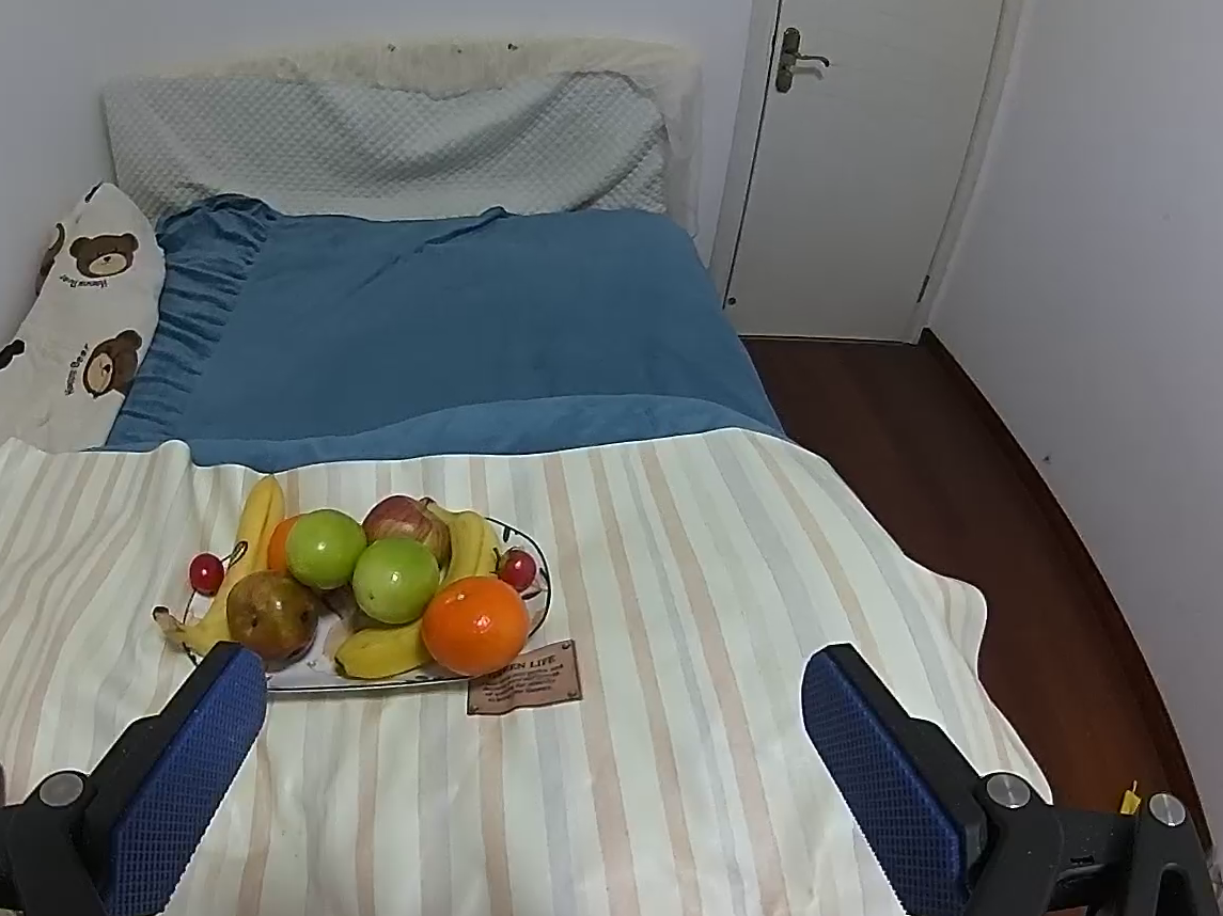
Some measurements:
Hey, can you tell me if the orange @ (473, 624) is wider than 10 centimeters? Return JSON. Answer: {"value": false}
Which vertical direction in the frame gets the striped cloth @ (640, 874) over to the brown label? Return JSON. Answer: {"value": "up"}
which way does the striped cloth @ (640, 874) move in the image to get to the orange @ (473, 624), up or down? Return JSON. Answer: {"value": "up"}
